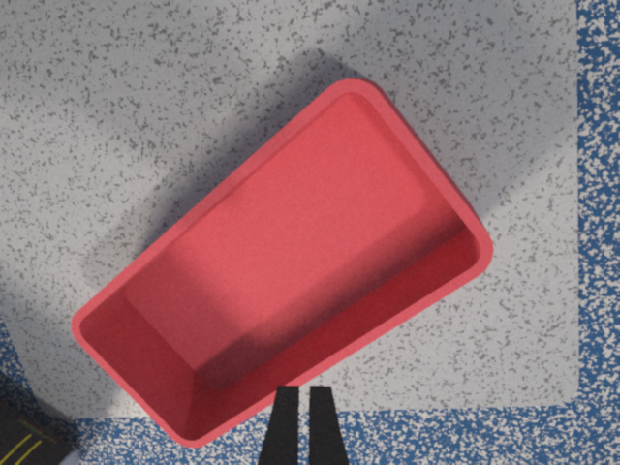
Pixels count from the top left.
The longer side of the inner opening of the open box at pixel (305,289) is 13.8 centimetres.
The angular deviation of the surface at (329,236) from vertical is 90 deg.
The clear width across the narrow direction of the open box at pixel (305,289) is 6.5 centimetres.
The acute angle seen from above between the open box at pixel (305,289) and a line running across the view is 41 deg.
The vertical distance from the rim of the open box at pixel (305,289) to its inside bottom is 3.2 centimetres.
